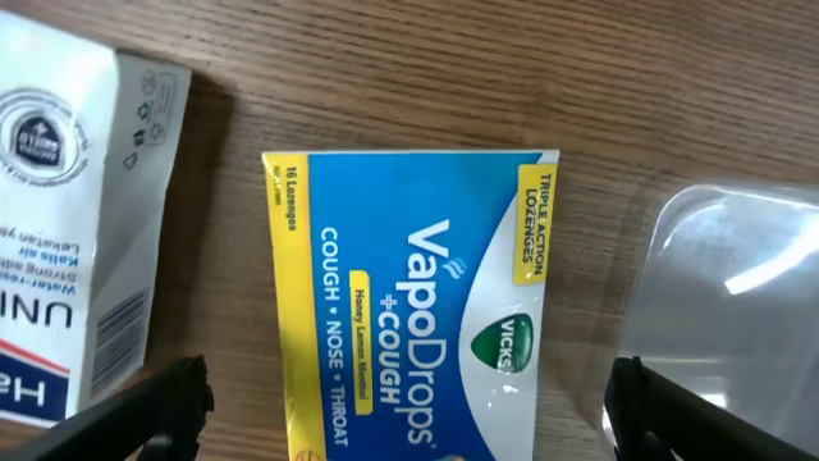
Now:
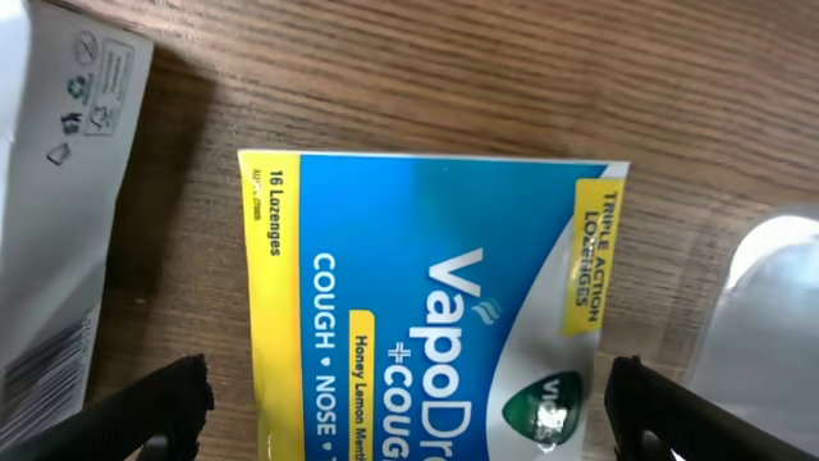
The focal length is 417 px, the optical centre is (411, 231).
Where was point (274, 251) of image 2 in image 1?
[291, 227]
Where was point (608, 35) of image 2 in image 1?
[551, 46]
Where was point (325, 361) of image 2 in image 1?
[333, 310]
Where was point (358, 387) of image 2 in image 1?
[359, 330]
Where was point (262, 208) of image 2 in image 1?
[282, 195]
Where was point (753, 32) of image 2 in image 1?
[670, 39]
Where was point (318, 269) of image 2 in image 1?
[324, 240]
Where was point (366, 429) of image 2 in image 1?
[366, 363]
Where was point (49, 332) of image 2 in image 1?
[123, 296]
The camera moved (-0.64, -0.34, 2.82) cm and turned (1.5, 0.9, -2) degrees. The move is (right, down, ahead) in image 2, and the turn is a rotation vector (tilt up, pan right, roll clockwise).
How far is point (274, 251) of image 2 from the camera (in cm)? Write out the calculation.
Same point in image 1: (291, 227)
Lens distortion: small
Corrected for the turn = (291, 227) rotated by (-1.5, -0.9, 2) degrees = (284, 234)
Parallax in y = 234 - 251 = -17 px
Pixels from centre = 234 - 231 = 3 px
Depth = (focal length × move down - pixels from centre × move ahead) / parallax = (417 × (-0.34) - 3 × 2.82) / (-17) = (-141.78 - 8.46) / (-17) = -150.24 / (-17) = 8.8 cm
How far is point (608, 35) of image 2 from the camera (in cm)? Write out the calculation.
Same point in image 1: (551, 46)
Lens distortion: small
Corrected for the turn = (551, 46) rotated by (-1.5, -0.9, 2) degrees = (548, 65)
Parallax in x = 548 - 608 = -60 px
Pixels from centre = 548 - 411 = 137 px
Depth = (focal length × move right - pixels from centre × move ahead) / parallax = (417 × (-0.64) - 137 × 2.82) / (-60) = (-266.88 - 386.34) / (-60) = -653.22 / (-60) = 10.9 cm
